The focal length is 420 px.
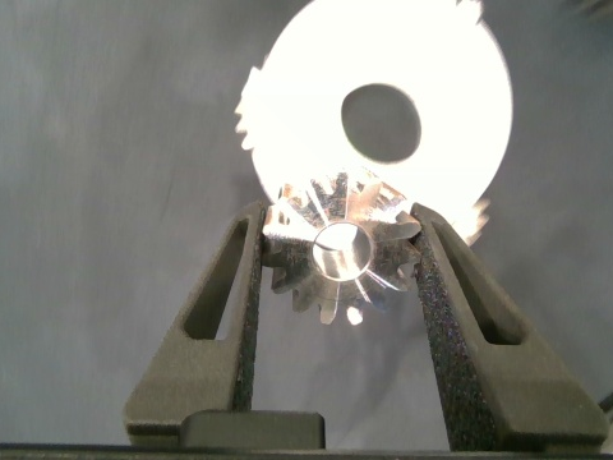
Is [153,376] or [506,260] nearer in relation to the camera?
[153,376]

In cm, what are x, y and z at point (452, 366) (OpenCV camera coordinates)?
(3.0, 2.8, 8.6)

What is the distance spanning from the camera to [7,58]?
210 millimetres

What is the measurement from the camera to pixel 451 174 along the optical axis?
234mm

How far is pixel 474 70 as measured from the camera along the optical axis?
0.227m

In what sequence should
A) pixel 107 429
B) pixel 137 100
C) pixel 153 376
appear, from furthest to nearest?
pixel 107 429 → pixel 137 100 → pixel 153 376

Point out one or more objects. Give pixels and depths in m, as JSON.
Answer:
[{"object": "smaller gear", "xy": [344, 252], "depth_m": 0.111}]

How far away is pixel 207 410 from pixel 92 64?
0.698 feet

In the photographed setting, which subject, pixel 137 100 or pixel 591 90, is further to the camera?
pixel 591 90

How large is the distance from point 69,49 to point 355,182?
0.190 m

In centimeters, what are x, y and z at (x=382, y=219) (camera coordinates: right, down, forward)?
(2.0, -0.3, 11.0)

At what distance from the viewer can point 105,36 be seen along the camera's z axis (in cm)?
21.3

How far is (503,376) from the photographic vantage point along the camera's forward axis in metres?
0.071

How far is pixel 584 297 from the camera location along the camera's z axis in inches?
10.29

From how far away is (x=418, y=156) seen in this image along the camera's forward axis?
232 mm

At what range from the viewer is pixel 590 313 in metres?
0.263

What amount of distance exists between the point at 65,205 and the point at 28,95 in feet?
0.196

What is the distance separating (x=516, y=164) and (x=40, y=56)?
269mm
